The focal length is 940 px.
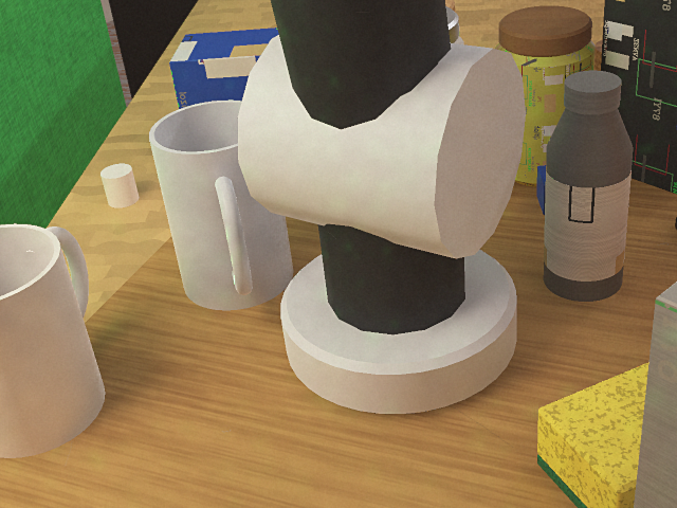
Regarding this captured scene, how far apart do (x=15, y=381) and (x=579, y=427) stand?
0.907 feet

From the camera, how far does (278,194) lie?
18.55 inches

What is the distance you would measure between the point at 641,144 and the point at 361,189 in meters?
0.30

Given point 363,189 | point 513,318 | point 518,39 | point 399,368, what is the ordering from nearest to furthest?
point 363,189 → point 399,368 → point 513,318 → point 518,39

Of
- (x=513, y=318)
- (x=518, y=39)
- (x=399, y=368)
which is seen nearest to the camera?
(x=399, y=368)

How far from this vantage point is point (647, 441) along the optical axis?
1.086ft

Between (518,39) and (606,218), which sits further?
(518,39)

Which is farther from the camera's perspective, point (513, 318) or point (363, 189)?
point (513, 318)

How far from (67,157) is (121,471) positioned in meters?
0.76

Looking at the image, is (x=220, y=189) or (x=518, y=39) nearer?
(x=220, y=189)

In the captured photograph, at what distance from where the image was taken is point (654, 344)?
0.31 m

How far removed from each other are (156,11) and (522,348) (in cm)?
155.4

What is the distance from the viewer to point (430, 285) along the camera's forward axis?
486 millimetres

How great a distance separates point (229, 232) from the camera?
1.712 ft

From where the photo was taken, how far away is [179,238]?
0.58 metres

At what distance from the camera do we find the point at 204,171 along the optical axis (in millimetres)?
537

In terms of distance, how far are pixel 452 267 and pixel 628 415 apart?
0.385 feet

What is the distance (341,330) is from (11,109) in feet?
2.19

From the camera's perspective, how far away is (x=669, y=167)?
648mm

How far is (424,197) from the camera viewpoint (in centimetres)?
41.7

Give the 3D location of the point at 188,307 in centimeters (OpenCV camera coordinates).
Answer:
(-9.6, 3.4, 59.8)

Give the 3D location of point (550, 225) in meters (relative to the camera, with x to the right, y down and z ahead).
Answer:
(0.125, -0.016, 0.551)

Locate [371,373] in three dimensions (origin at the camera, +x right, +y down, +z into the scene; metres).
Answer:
(0.017, 0.061, 0.479)
